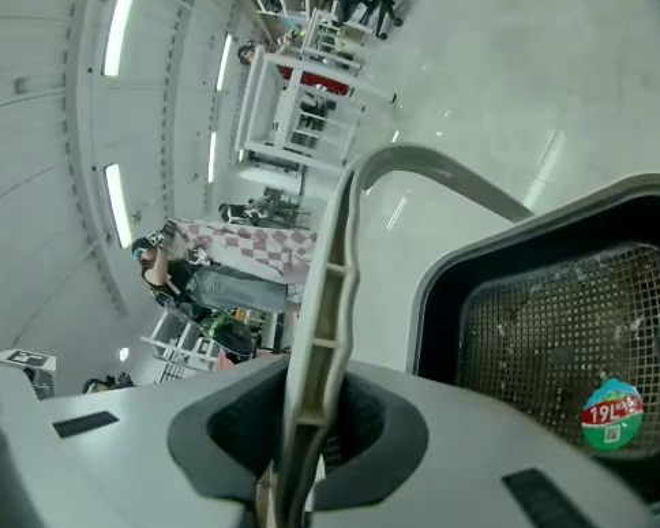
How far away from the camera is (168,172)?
10.663 ft

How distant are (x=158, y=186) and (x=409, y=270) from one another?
15.826 feet

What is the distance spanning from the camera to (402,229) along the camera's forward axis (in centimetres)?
76.6

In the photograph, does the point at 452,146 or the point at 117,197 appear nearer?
the point at 452,146

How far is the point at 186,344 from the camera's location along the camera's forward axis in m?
2.497

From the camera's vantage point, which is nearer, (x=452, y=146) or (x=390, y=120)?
(x=452, y=146)

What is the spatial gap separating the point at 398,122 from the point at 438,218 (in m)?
0.726

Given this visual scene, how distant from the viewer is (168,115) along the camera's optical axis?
2.570 m

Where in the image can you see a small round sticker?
(611, 415)

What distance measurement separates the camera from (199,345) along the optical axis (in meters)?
2.615

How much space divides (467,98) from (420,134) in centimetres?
26.1

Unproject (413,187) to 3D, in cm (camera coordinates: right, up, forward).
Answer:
(32.9, 29.2, 74.9)

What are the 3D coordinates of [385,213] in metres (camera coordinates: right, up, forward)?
(0.258, 0.232, 0.931)

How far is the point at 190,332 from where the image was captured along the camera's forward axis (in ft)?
8.591

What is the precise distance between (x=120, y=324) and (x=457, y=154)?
16.194 ft

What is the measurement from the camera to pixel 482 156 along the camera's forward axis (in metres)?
0.449

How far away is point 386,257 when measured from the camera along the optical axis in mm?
834

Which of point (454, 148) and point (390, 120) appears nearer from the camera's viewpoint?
point (454, 148)
